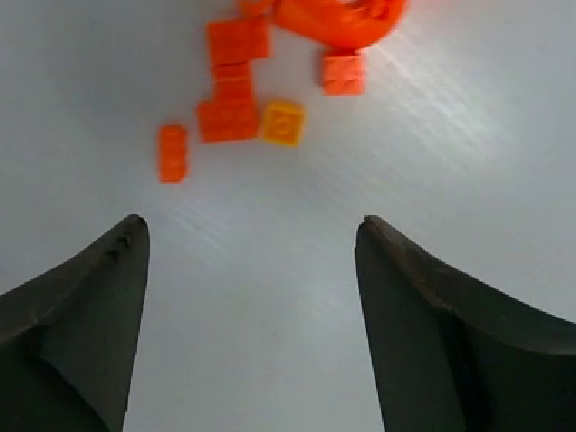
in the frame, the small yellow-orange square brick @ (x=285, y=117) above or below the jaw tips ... Above
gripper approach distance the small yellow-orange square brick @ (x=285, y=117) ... 8 cm
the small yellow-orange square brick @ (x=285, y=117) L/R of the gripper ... Right
